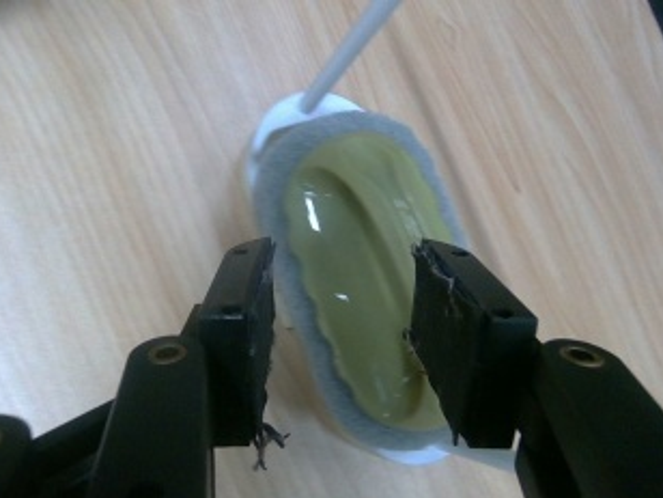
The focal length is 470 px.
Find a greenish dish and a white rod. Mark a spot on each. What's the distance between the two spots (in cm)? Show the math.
Greenish dish: pixel (360, 201), depth ~ 17.1 cm
White rod: pixel (339, 59), depth ~ 17.7 cm
Difference in the image plane ~ 5.5 cm
Depth difference = 17.7 - 17.1 = 0.6 cm
Straight-line distance = sqrt(difference in the image plane**2 + depth difference**2) = sqrt(5.5**2 + 0.6**2) = 5.5 cm
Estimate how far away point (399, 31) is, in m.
0.260
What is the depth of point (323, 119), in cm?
19.4
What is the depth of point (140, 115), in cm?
20.4
